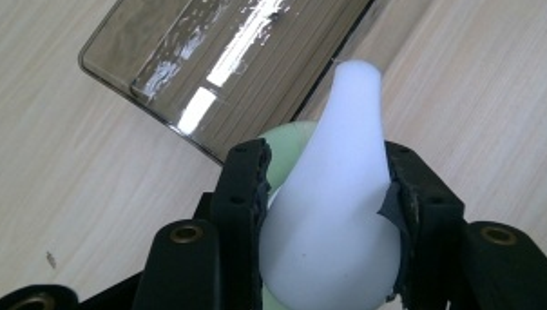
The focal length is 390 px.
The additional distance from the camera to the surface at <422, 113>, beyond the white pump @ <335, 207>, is 24.1cm.
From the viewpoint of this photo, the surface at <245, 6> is 35.5cm away.
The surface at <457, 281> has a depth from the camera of 7.5cm.
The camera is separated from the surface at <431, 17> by 33.8cm.
